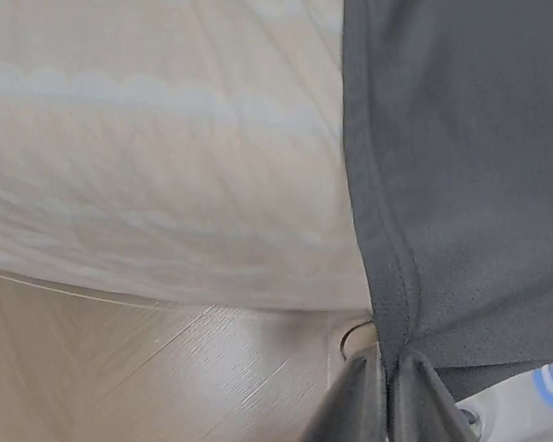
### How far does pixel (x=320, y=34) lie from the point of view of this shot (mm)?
171

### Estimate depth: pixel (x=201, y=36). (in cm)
16.2

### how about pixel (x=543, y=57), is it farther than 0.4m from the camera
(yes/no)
No.

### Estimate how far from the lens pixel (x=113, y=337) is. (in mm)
488

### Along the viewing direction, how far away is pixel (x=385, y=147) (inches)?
6.1

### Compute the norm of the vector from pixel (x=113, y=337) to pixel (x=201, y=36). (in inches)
18.5

